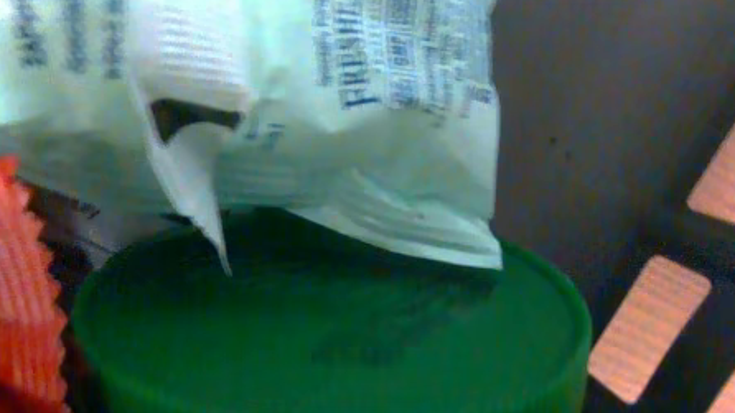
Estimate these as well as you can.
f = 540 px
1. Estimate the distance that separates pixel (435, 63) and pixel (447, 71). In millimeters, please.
Roughly 2 mm.
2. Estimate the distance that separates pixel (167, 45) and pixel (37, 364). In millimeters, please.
Roughly 35 mm.
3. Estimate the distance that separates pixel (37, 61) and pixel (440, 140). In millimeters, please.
Roughly 48 mm.
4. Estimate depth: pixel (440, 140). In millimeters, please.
Roughly 73 mm.
